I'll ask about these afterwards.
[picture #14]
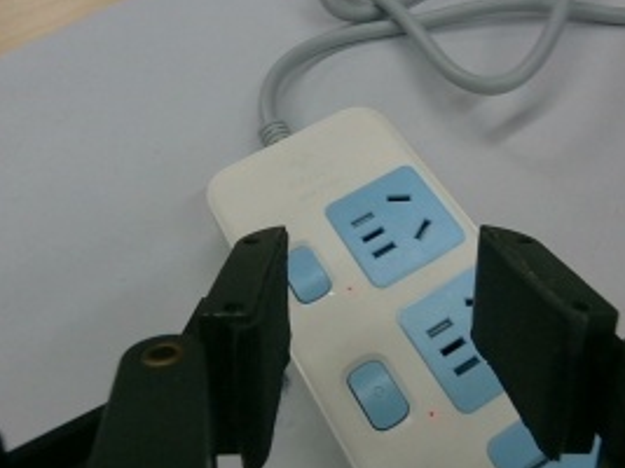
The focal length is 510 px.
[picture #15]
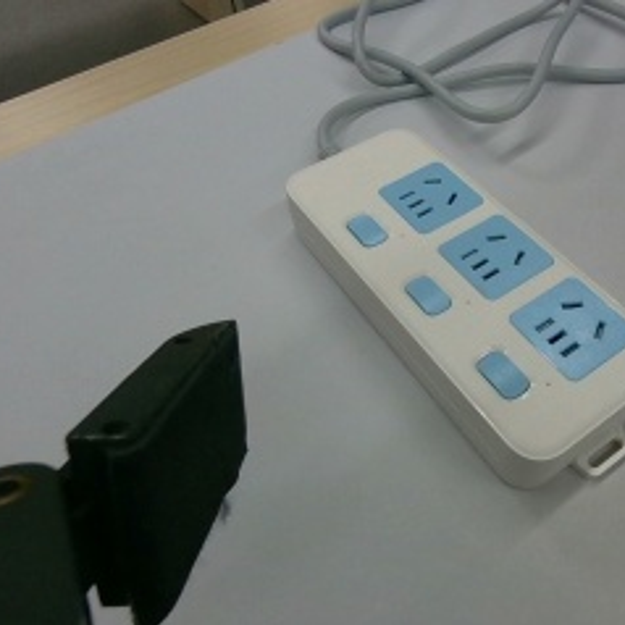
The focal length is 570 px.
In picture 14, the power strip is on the right.
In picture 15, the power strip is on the right.
